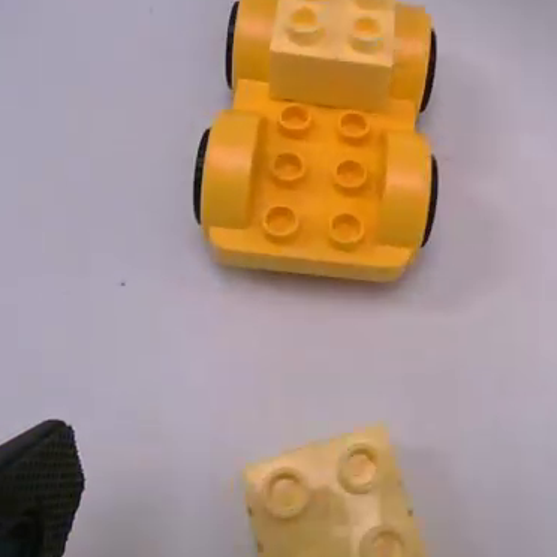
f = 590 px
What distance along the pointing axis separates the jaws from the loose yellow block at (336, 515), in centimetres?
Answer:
It's 1.1 centimetres.
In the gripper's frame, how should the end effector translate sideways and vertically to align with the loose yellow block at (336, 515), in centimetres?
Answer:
You'd move 0.5 centimetres left and 2.9 centimetres down.
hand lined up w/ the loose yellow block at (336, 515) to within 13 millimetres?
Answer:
No.
